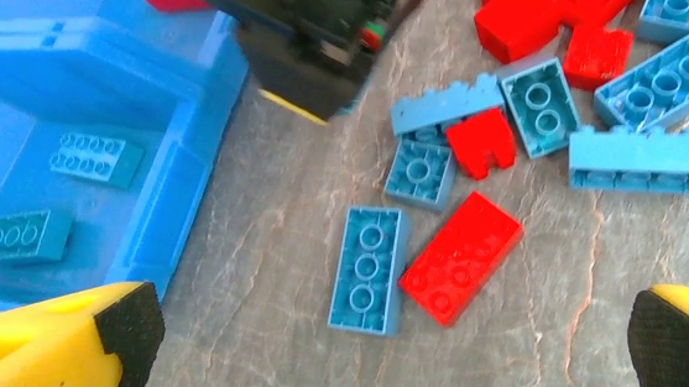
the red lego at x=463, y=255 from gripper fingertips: 0.16m
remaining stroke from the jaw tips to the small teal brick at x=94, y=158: 0.24m
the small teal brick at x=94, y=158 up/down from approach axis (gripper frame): down by 0.10m
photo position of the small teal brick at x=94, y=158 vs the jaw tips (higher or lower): higher
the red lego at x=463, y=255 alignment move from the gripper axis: right by 0.03m, down by 0.09m
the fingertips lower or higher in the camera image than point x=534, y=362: higher
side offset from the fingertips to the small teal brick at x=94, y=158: left by 0.22m
